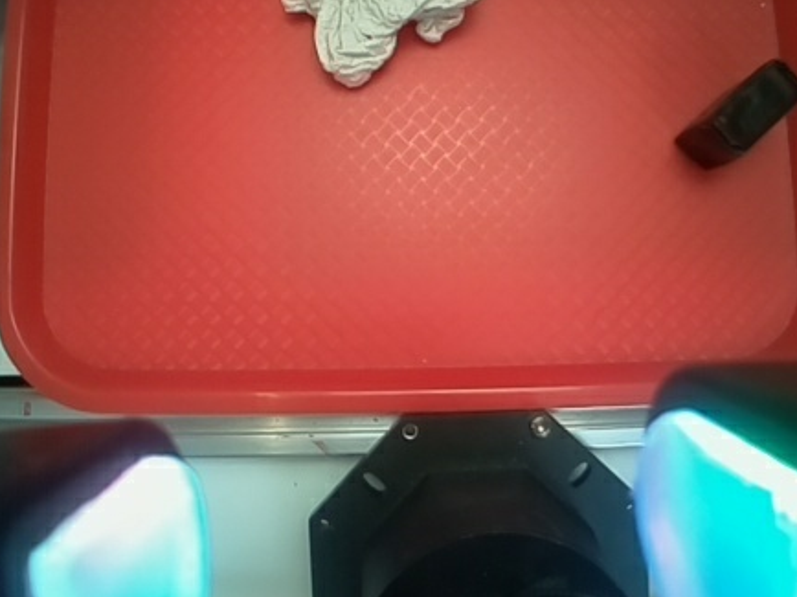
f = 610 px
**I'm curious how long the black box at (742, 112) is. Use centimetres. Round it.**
6 centimetres

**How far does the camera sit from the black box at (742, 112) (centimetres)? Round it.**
26 centimetres

